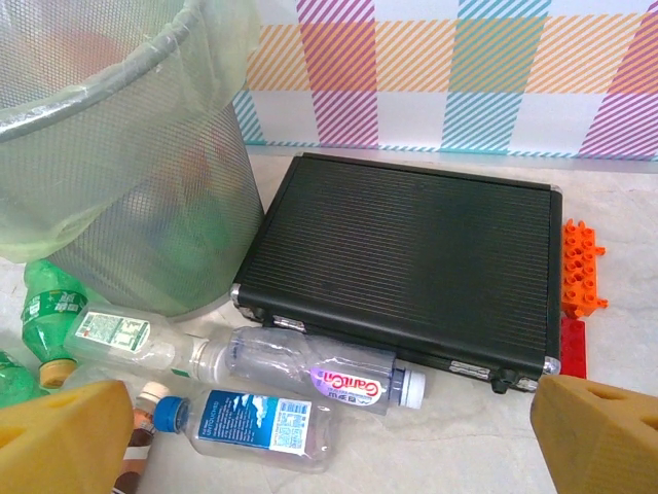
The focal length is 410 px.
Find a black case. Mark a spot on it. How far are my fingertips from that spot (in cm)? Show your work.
Where the fingertips would meet: at (330, 400), depth ≈ 9.3 cm
Black case: at (433, 267), depth ≈ 37.7 cm
Forward = object depth - fingertip depth = 37.7 - 9.3 = 28.4 cm
Right of the fingertips ≈ 10.0 cm
Down from the fingertips ≈ -1.8 cm
Straight-line distance = √(forward² + right² + down²) = √(28.4² + 10.0² + (-1.8)²) = 30.2 cm
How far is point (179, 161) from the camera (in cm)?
29.8
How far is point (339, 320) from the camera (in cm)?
36.4
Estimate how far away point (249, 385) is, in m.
0.365
